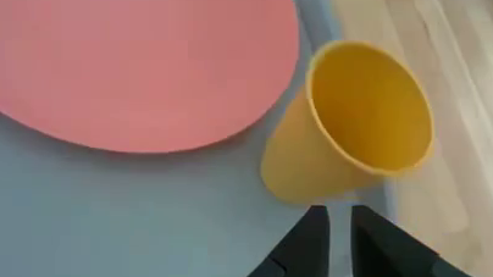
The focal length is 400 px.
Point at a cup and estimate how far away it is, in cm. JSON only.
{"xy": [349, 139], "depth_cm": 27.7}
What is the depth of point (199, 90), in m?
0.290
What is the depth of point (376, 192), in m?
0.310
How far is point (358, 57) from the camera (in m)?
0.233
